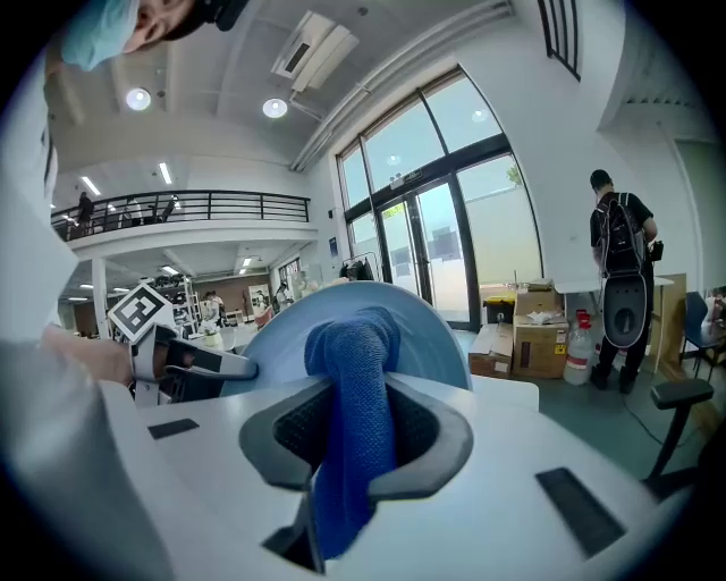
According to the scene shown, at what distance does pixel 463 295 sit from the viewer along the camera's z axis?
7.699 ft

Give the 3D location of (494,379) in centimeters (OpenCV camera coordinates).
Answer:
(33.7, 23.3, 33.9)

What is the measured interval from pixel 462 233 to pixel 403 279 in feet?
4.258

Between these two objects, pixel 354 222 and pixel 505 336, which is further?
pixel 354 222

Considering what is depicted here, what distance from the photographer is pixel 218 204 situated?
3044 millimetres

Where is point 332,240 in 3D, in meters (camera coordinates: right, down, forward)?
(-0.667, -1.147, 4.018)

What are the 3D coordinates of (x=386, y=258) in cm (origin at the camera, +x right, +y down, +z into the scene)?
(50.2, -57.9, 331.6)

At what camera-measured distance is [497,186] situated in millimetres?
1740

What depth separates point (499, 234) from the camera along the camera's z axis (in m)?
1.847

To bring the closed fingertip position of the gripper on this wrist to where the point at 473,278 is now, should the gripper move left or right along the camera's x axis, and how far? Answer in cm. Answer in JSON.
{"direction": "right", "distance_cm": 160.9}

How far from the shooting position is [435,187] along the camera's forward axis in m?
2.411

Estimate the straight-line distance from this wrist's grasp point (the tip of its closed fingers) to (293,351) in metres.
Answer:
0.118

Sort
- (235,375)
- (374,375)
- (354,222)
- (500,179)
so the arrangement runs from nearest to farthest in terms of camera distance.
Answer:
(374,375)
(235,375)
(500,179)
(354,222)

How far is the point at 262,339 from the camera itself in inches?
7.54

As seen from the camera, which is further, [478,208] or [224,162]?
[224,162]

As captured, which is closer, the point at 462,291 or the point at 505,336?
the point at 505,336

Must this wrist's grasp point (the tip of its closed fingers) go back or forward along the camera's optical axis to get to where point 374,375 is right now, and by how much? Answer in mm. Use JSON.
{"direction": "back", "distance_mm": 29}

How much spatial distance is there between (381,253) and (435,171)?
1.728 metres

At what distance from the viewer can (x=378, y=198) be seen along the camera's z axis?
10.408 ft

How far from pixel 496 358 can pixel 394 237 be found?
2.555 metres

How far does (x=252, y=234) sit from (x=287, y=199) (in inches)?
59.49

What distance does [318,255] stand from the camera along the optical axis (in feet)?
15.020

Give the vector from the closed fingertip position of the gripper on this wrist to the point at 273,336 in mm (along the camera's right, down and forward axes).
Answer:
(-100, 8, 89)

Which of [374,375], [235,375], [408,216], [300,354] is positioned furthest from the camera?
[408,216]

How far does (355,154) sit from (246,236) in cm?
316.6

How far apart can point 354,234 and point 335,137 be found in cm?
254.9

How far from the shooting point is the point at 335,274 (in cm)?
412.3
